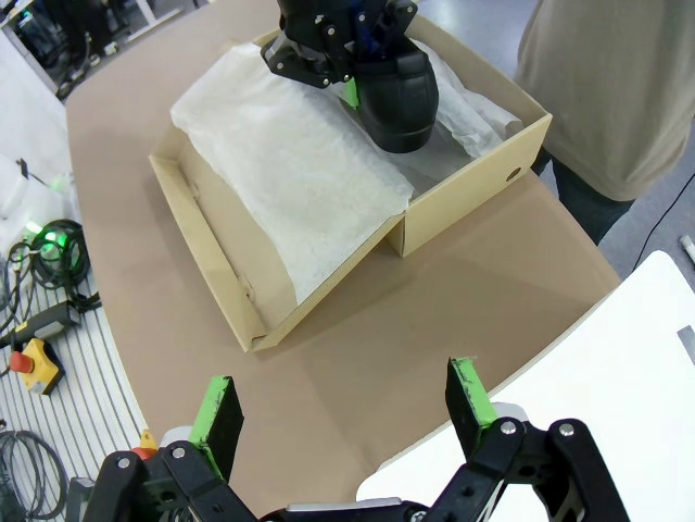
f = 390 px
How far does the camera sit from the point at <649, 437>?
That's 34 centimeters.
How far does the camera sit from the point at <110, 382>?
That's 58 centimeters.
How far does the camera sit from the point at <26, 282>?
That's 63 centimeters.
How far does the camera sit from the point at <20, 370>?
That's 50 centimeters.
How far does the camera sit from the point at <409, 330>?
That's 43 centimeters.
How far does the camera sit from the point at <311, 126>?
That's 40 centimeters.
